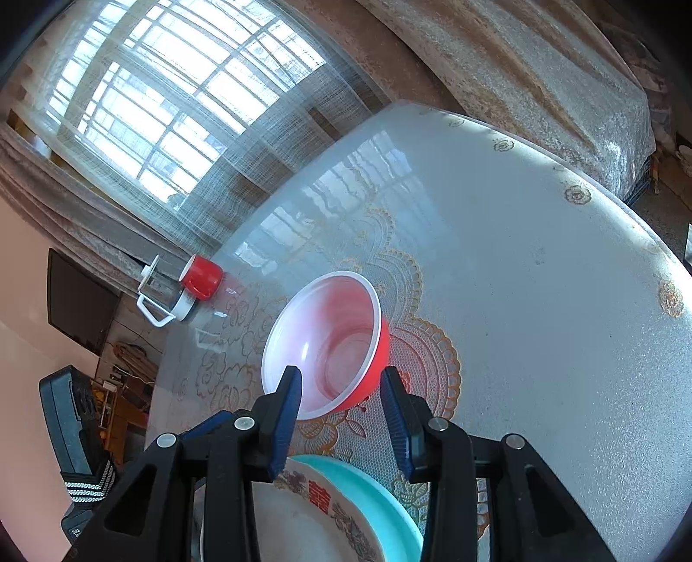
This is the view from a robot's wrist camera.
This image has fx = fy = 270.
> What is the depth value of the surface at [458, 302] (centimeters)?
About 18.7 cm
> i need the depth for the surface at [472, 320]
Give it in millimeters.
About 173 mm
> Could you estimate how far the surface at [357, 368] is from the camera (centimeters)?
About 21.7 cm
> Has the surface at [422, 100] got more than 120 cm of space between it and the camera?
No
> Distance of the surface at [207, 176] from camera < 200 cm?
Yes
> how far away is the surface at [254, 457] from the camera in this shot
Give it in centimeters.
About 6.7 cm
